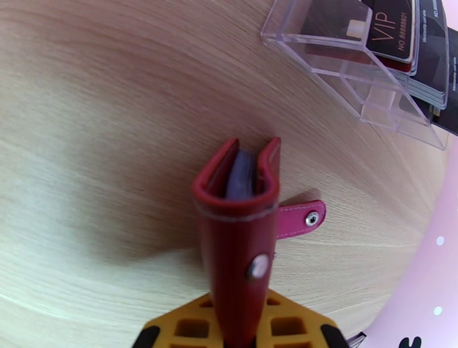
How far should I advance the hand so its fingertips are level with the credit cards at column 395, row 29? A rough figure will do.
Something like 3 centimetres.
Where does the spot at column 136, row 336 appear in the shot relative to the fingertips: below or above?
In the shot, the spot at column 136, row 336 is below the fingertips.
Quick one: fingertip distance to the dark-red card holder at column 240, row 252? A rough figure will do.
6 centimetres in a straight line.
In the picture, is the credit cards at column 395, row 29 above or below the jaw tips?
In the picture, the credit cards at column 395, row 29 is above the jaw tips.
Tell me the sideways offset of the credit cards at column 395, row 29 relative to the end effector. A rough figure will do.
That's 7 centimetres right.
